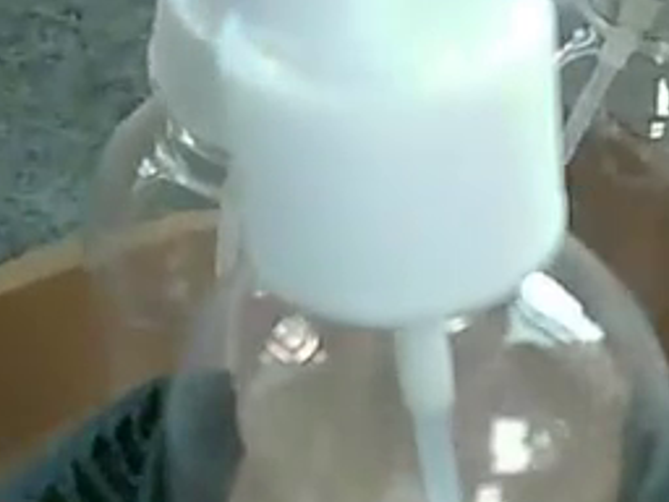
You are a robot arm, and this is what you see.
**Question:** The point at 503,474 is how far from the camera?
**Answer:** 0.085 m

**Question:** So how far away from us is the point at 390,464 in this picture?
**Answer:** 0.085 m

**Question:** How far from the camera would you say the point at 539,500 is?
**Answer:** 0.087 m

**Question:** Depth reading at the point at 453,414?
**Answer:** 0.083 m

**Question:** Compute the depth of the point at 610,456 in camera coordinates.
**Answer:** 0.089 m

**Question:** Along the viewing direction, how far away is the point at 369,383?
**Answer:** 0.084 m

